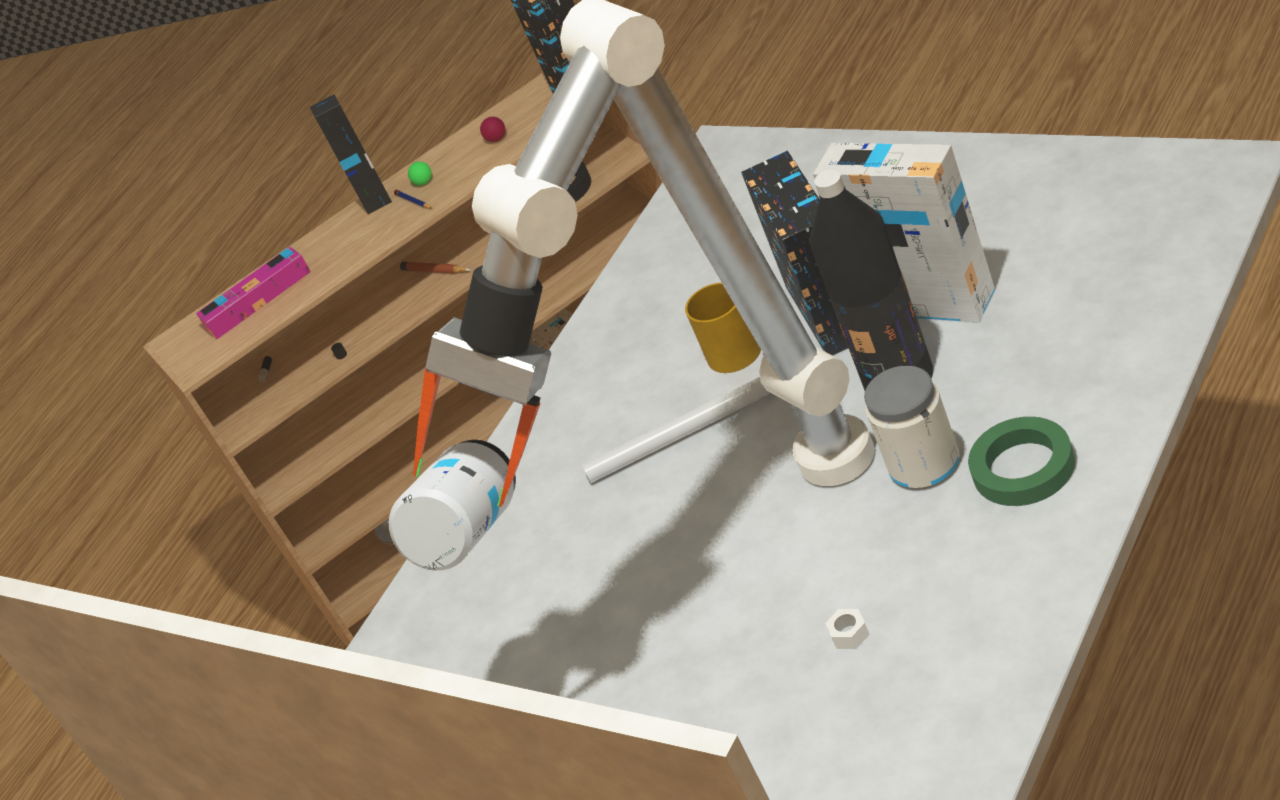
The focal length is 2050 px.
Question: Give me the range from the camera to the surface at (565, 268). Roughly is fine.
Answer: Roughly 12 feet from the viewpoint.

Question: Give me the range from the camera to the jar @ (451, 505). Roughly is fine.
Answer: Roughly 7 feet from the viewpoint.

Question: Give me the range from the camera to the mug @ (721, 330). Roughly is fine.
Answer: Roughly 8 feet from the viewpoint.

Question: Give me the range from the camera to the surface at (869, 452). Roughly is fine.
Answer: Roughly 8 feet from the viewpoint.

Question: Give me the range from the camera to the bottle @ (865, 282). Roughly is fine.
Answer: Roughly 8 feet from the viewpoint.

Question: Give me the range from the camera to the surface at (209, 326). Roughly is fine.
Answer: Roughly 11 feet from the viewpoint.

